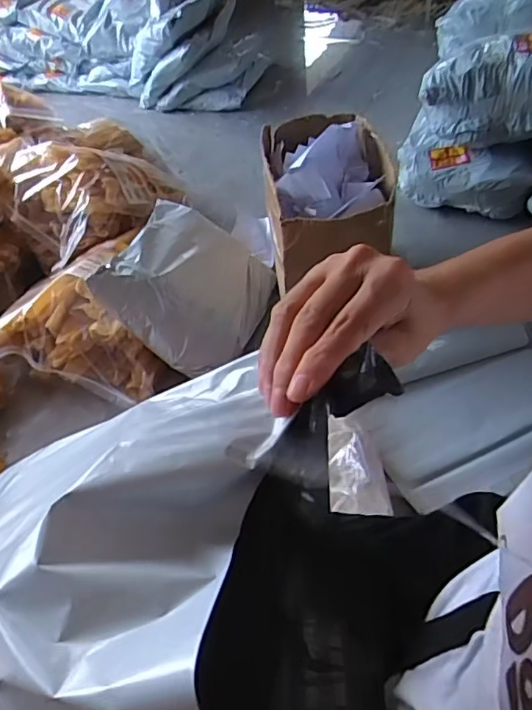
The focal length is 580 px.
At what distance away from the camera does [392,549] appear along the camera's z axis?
49.0 centimetres

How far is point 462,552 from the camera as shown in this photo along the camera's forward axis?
0.481m

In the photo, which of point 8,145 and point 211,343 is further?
point 8,145

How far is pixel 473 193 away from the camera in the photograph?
1308 mm

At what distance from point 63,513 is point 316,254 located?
30.20 inches

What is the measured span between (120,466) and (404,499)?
719 millimetres

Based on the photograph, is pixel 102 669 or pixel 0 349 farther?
pixel 0 349

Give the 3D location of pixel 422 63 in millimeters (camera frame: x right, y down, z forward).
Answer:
(520, -965, 1876)

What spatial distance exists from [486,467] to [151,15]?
1.765 meters

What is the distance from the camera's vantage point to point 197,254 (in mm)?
1112

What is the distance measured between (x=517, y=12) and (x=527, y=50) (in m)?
0.316

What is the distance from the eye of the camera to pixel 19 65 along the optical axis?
1.963 m

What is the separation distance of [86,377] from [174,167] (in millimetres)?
932

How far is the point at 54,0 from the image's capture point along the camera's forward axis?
193.0 cm

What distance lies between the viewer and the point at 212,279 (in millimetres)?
1093

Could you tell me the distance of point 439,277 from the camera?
1.206ft

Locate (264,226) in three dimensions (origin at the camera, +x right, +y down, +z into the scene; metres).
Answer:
(-0.003, -0.313, 1.398)

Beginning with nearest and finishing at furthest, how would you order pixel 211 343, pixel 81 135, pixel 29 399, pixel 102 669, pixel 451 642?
pixel 102 669
pixel 451 642
pixel 211 343
pixel 29 399
pixel 81 135

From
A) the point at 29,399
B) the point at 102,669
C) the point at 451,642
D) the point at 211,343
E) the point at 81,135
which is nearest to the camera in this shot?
the point at 102,669

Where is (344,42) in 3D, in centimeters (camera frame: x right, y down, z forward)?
(30.1, -120.3, 217.5)

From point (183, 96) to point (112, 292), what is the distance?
3.634 feet

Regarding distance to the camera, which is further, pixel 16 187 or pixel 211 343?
pixel 16 187

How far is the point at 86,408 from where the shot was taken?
104.8 centimetres
